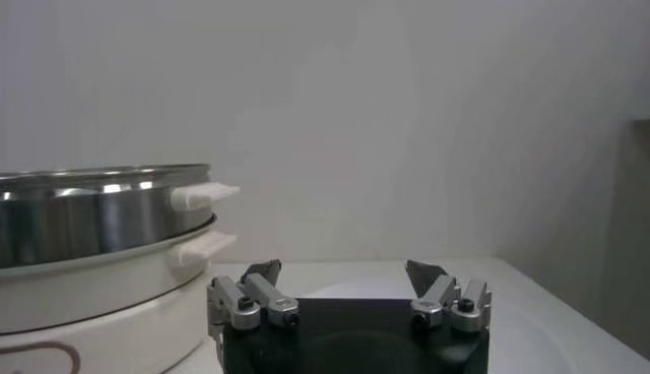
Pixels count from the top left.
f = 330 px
Point (230, 163) and point (343, 28): distance?
a. 20.4 cm
b. 35.5 cm
-> b. 35.5 cm
Point (635, 134) and point (398, 82): distance?
a. 46.1 cm
b. 22.2 cm
c. 95.8 cm
-> a. 46.1 cm
Point (363, 26) and point (138, 316): distance?
a. 29.1 cm
b. 123.7 cm
c. 60.0 cm
-> c. 60.0 cm
So how far away from us is point (363, 26) in this picture?
a. 64.4 cm
b. 104.0 cm
-> a. 64.4 cm
Looking at this photo, what's the depth of point (635, 134)?
a. 63.1 cm
b. 28.7 cm
-> a. 63.1 cm
